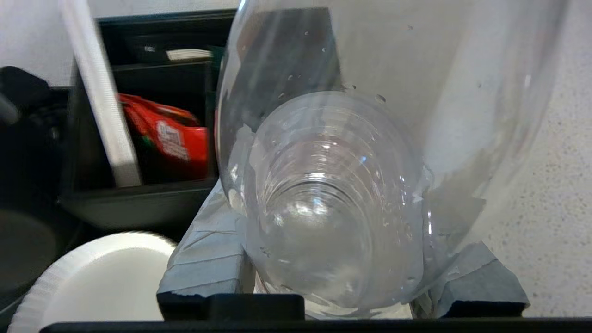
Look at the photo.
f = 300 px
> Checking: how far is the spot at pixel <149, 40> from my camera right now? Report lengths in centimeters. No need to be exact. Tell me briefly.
The distance between the lens and the spot at pixel <149, 40> is 18 cm.
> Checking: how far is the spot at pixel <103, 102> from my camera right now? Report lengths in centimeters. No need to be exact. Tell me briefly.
The distance between the lens and the spot at pixel <103, 102> is 17 cm.
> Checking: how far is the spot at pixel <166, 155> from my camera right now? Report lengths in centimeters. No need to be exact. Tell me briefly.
The distance between the lens and the spot at pixel <166, 155> is 19 cm.
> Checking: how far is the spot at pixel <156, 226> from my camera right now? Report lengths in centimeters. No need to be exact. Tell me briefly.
The distance between the lens and the spot at pixel <156, 226> is 19 cm.
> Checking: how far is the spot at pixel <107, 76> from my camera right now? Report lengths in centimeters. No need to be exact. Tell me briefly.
The distance between the lens and the spot at pixel <107, 76> is 17 cm.
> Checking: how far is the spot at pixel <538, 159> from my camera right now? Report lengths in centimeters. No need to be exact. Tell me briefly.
The distance between the lens and the spot at pixel <538, 159> is 25 cm.
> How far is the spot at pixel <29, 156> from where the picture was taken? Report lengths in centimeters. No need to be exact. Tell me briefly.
Along the camera's viewing axis, the spot at pixel <29, 156> is 16 cm out.
